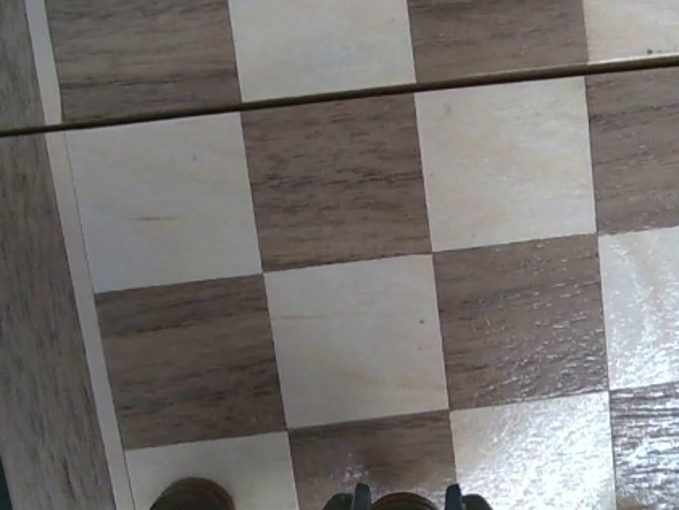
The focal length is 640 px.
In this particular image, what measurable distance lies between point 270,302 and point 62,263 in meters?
0.037

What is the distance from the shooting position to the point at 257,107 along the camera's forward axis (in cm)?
11.6

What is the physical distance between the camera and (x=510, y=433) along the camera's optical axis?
11.5cm

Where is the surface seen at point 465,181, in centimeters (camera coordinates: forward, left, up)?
(11.3, -2.3, 1.3)

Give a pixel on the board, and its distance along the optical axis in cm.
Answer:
(0, 401), 12.0 cm

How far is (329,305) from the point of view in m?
0.116

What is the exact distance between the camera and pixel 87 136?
4.59 inches

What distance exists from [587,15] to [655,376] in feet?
0.220

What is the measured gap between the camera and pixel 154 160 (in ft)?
0.381

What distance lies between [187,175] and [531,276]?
0.210ft

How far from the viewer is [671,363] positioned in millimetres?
113

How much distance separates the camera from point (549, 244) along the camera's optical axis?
113mm

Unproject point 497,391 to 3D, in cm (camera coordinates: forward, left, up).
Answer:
(11.5, -3.0, -2.5)

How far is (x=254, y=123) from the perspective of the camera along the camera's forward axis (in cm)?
11.5

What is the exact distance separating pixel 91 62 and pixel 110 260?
0.034 metres
